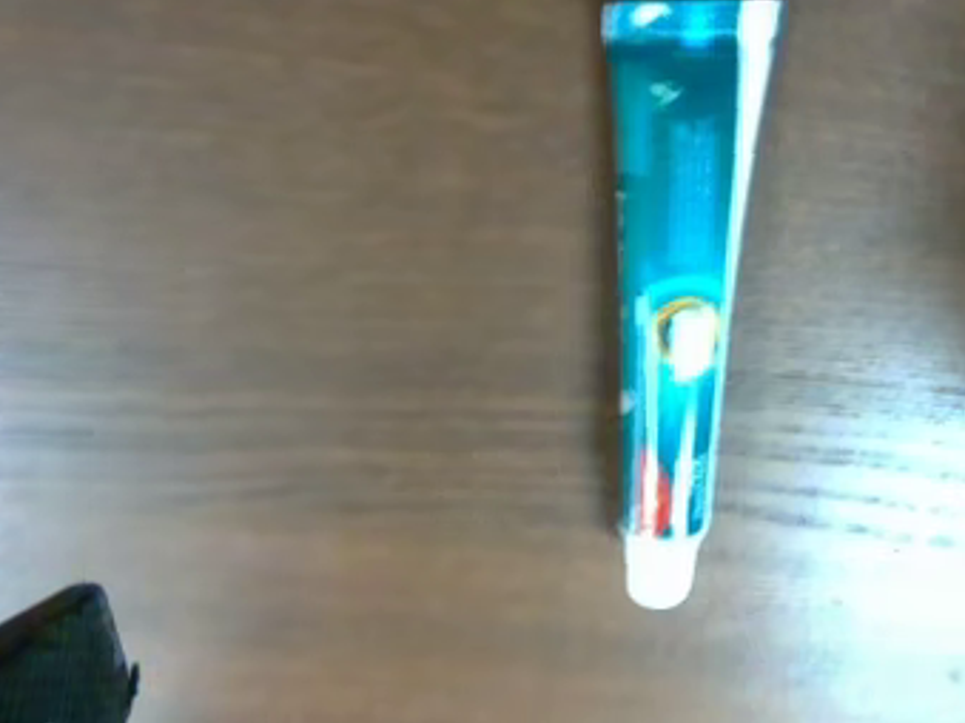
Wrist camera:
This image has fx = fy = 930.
1. Is the pointing axis of your fingers within 1 centimetre of the toothpaste? True or false?
false
2. Robot self-check: advance 7 centimetres in gripper direction; still short of the toothpaste? True or false?
true
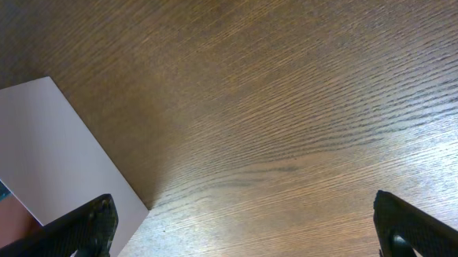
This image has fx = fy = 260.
3. Robot self-check: advance 30 centimetres in gripper direction; still short of the container at 53,155? True or false?
false
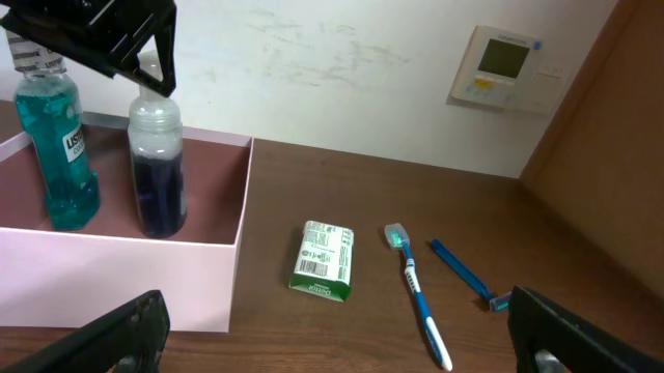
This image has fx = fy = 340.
4. Robot self-check: advance 40 centimetres in gripper direction; still short of the dark purple bottle at 157,187? True or false?
false
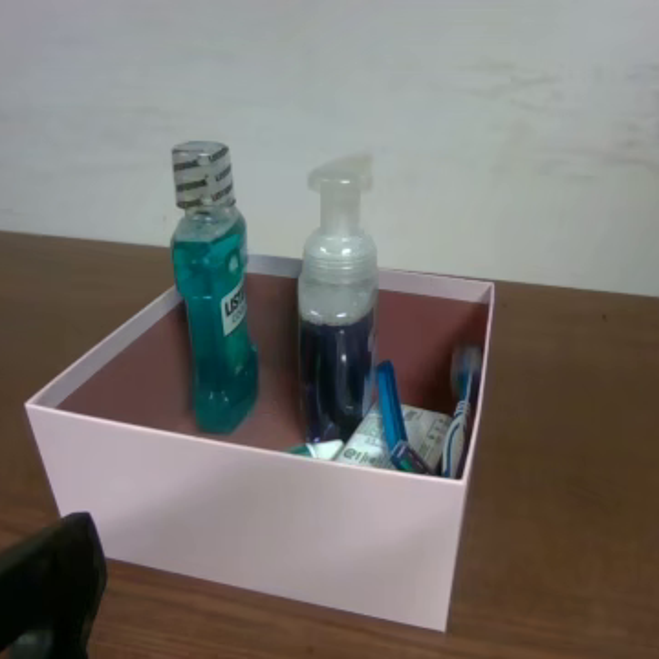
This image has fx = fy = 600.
5. Robot self-check: advance 18 centimetres in gripper direction; still short of the box at 248,504? True or false?
false
